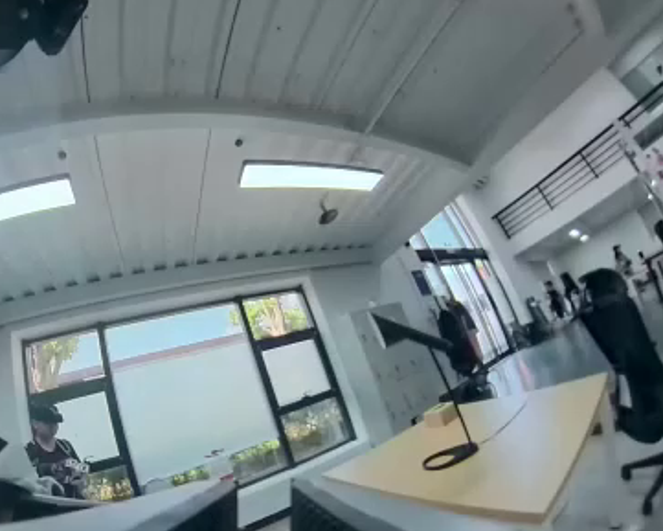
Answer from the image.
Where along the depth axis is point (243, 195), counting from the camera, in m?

2.34 meters

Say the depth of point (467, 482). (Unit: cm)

61 centimeters

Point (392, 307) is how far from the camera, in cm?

347 centimeters

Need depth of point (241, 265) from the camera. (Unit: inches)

123 inches

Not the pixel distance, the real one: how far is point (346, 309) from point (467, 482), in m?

3.06 meters

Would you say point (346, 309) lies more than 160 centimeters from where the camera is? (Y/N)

Y

